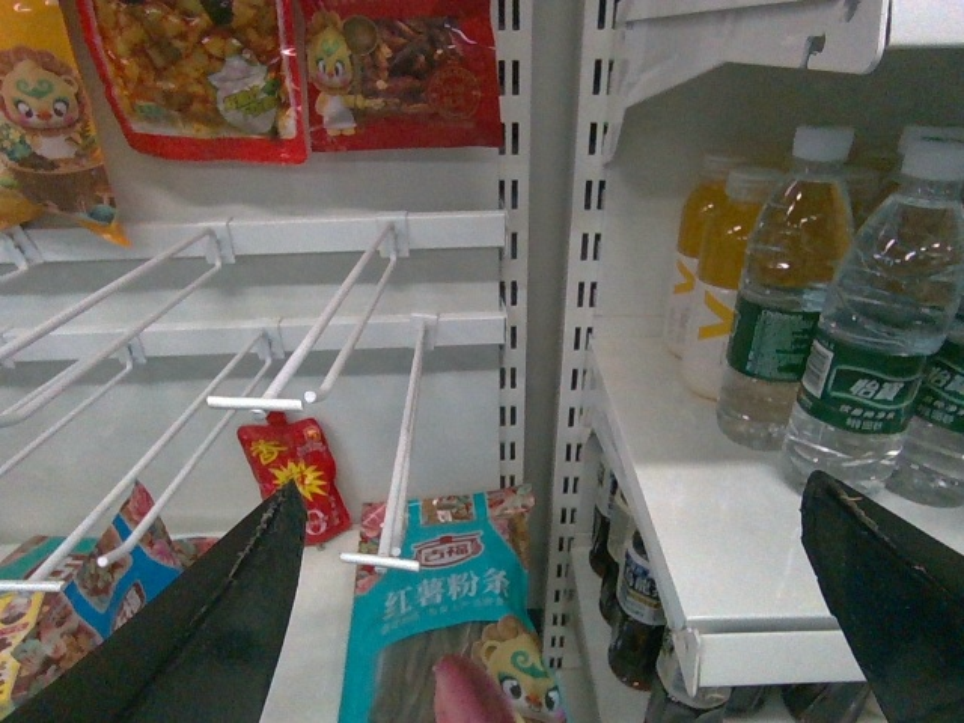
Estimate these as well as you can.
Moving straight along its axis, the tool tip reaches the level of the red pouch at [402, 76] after 40.4 cm.
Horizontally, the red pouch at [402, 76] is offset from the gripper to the left.
